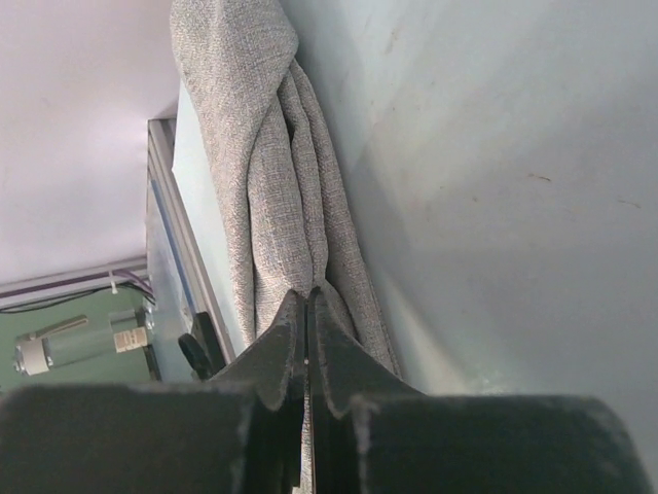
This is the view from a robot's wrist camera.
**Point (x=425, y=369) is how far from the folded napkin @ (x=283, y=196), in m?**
about 0.072 m

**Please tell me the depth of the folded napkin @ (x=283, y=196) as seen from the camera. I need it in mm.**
about 148 mm

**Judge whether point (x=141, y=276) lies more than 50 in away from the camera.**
no

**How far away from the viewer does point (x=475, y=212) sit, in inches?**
about 4.3 in

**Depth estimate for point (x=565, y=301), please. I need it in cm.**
about 9.4 cm

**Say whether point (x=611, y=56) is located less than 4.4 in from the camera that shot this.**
yes

